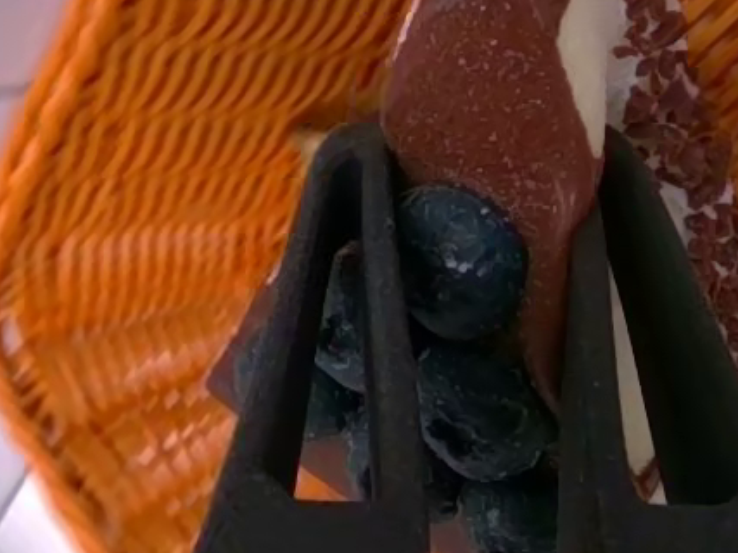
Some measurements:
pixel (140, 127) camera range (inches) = 10.6
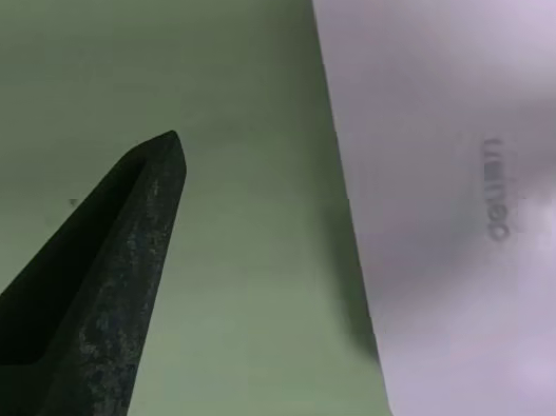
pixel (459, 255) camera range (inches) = 5.6
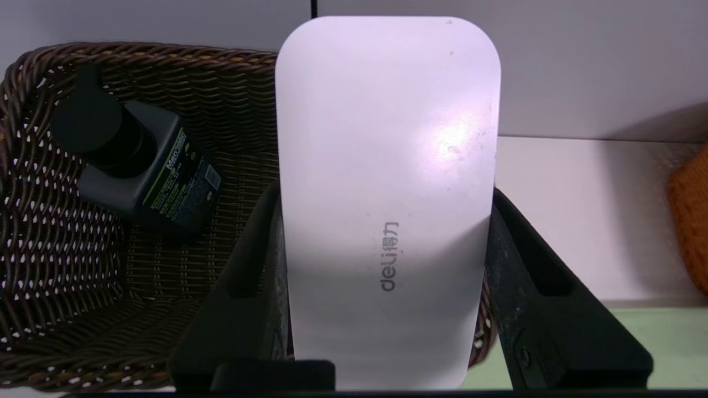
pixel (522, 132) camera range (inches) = 13.9
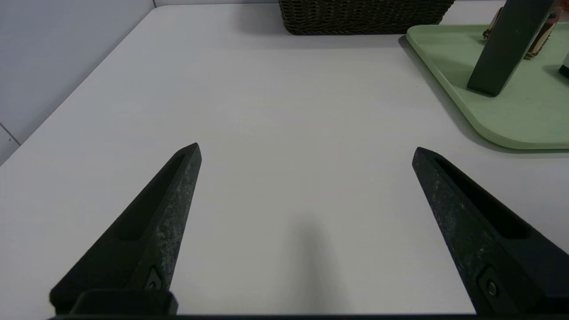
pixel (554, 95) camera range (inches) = 12.1
